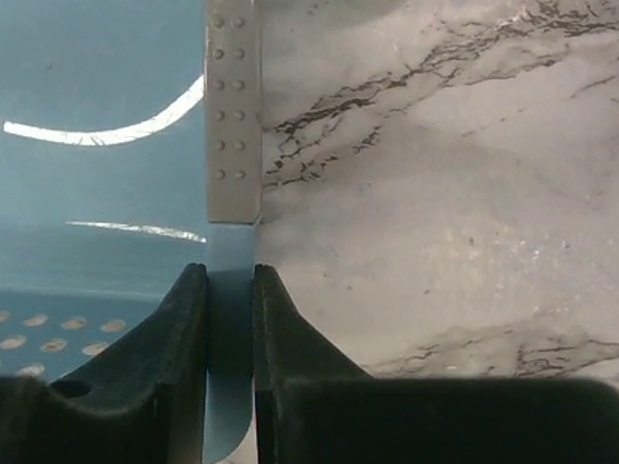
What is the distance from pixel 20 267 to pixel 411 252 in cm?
14.9

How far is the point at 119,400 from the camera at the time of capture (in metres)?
0.066

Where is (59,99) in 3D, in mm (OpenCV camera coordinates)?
(-90, -48, 201)

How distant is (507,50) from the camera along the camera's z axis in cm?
19.4

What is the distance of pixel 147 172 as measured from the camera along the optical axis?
0.680 feet

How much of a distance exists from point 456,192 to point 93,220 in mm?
132

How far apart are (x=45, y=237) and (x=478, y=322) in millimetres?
165

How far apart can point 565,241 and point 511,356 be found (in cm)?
4.7

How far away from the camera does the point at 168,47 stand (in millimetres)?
194

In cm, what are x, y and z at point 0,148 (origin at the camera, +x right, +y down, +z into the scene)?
(-11.5, -3.1, 20.8)

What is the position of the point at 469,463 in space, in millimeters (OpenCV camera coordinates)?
(8, 12, 32)

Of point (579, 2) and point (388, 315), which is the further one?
point (388, 315)

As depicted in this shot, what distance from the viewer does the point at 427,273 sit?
0.217m

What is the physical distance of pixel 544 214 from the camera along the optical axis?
20.9 cm

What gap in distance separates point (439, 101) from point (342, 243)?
0.060 meters

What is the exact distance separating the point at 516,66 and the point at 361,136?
0.055 metres

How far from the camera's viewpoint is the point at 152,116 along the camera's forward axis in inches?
7.93

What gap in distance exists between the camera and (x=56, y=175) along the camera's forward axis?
210 mm

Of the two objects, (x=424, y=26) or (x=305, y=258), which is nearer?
(x=424, y=26)

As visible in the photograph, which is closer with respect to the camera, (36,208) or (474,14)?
(474,14)

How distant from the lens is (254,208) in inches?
5.02
